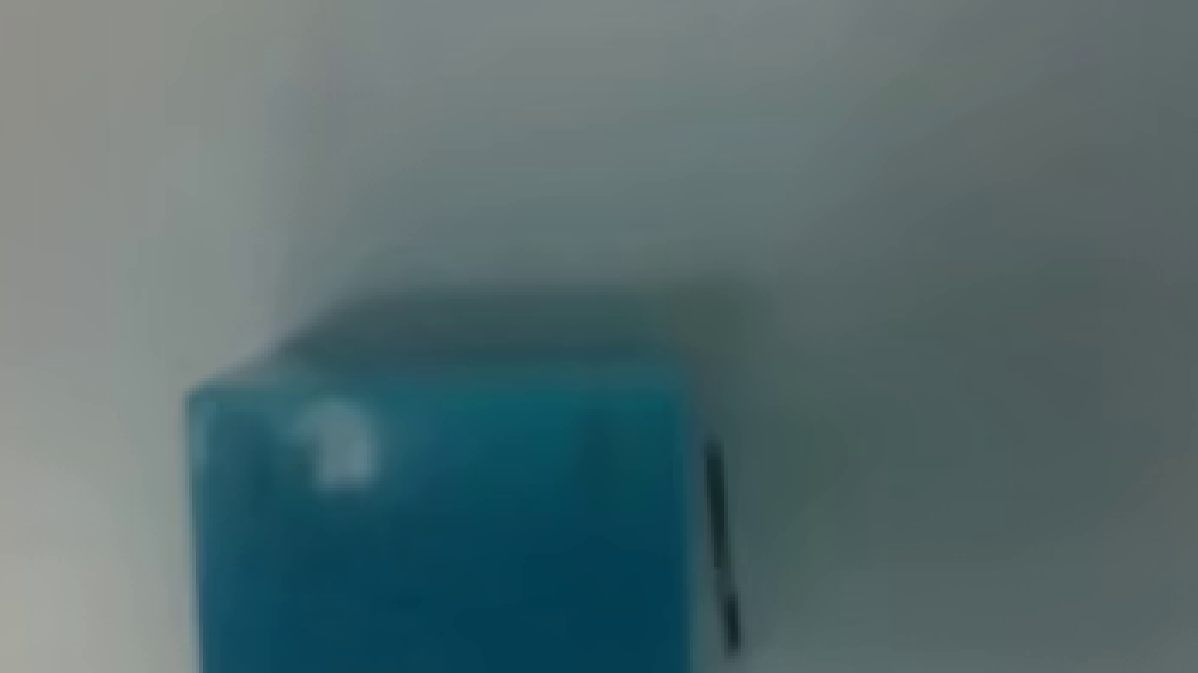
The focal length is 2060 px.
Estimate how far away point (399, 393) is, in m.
0.16
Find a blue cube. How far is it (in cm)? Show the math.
Pixel: (447, 626)
Edges: (197, 614), (691, 614)
Size in pixels = 691 − 197 = 494 px
Actual size ≈ 3.8 cm
Depth = focal length × actual size ÷ size in pixels = 2060 × 3.8 ÷ 494 = 15.8 cm
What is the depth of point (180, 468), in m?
0.20
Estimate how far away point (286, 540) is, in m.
0.16
